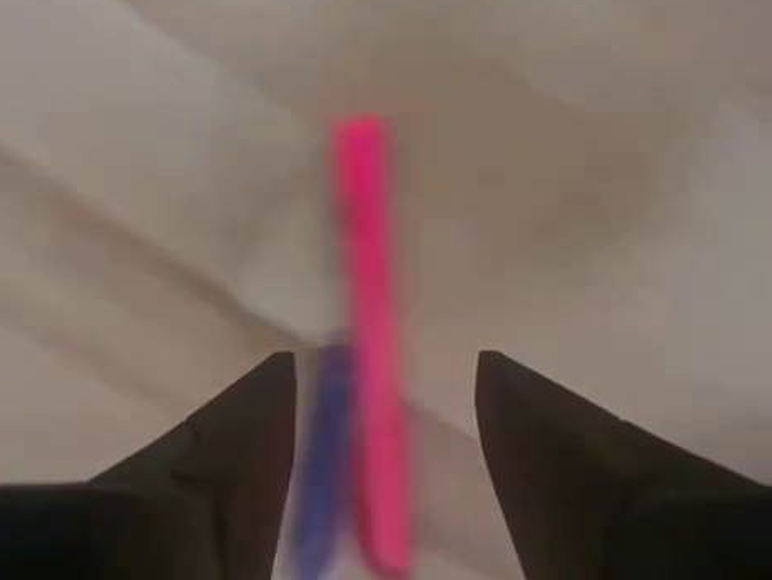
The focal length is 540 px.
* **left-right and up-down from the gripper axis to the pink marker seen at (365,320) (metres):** left: 0.005, up: 0.000
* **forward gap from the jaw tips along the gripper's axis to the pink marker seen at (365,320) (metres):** 0.026
